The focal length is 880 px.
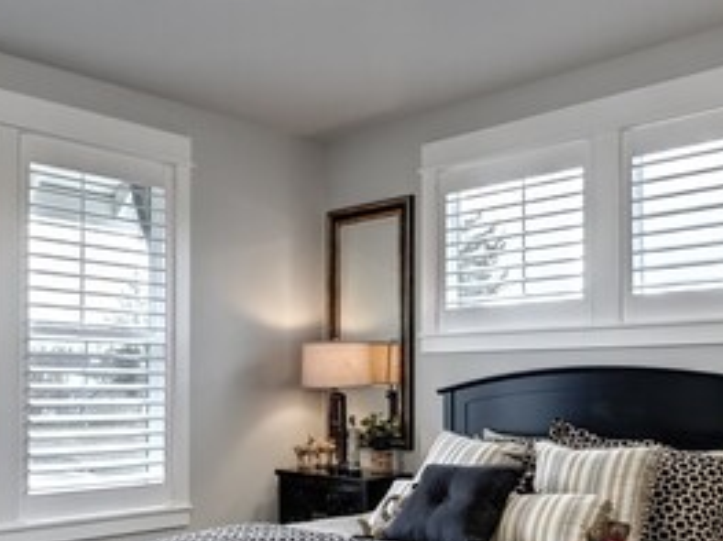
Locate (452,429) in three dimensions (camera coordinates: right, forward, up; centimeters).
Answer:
(46, 450, -83)

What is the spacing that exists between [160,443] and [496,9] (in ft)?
8.33

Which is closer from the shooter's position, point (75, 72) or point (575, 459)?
point (575, 459)

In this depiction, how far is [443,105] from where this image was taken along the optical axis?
484 cm

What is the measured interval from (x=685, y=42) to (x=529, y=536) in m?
2.26

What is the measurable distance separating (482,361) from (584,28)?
1.61 m

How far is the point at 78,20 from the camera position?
361 cm

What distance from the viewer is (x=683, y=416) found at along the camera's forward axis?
3.73 meters

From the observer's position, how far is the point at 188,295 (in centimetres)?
454

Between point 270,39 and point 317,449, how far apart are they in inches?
87.9

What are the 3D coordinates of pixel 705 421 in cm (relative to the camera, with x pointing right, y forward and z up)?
(138, 368, -63)

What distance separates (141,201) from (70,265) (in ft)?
1.76

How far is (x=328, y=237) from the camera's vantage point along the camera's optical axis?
5.34 m

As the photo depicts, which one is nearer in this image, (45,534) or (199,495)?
(45,534)

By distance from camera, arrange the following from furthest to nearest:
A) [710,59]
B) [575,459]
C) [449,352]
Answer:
1. [449,352]
2. [710,59]
3. [575,459]

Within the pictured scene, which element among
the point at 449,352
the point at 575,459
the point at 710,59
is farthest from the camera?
the point at 449,352

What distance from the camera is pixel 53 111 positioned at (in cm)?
406

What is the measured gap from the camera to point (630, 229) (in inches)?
161

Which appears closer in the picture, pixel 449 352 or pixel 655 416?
pixel 655 416

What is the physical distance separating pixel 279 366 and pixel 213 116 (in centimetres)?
143

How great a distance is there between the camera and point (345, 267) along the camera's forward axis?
522 cm

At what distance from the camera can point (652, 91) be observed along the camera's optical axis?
4.06m

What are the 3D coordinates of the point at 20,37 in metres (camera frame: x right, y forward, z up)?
(-1.46, 3.75, 0.99)
